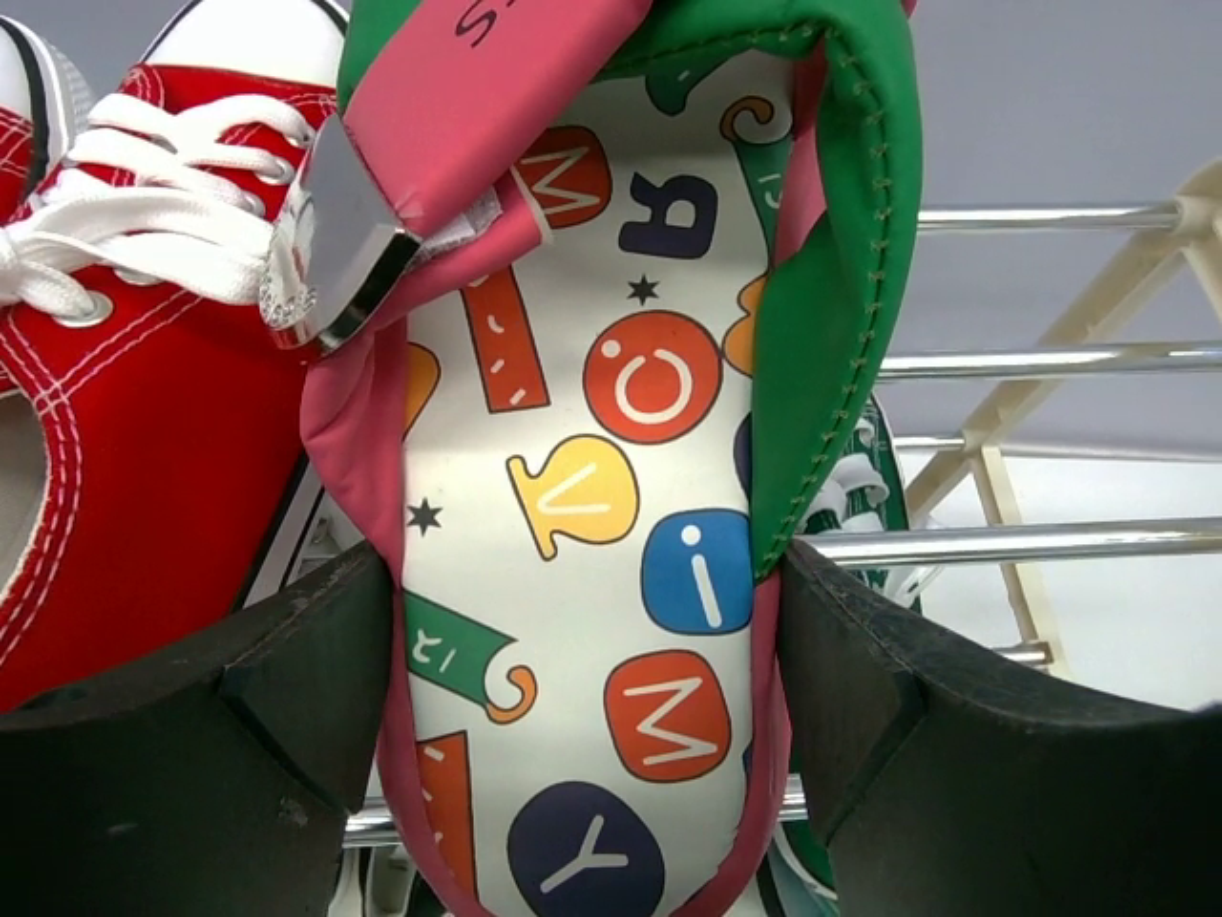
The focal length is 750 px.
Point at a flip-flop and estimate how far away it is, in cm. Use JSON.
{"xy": [575, 497], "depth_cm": 12.3}
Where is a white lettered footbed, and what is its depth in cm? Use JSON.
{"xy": [579, 564], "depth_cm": 12.3}
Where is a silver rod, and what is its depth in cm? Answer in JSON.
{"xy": [1159, 354], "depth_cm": 22.3}
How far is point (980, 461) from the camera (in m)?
0.38
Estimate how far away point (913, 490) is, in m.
0.45
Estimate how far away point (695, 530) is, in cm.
12.3
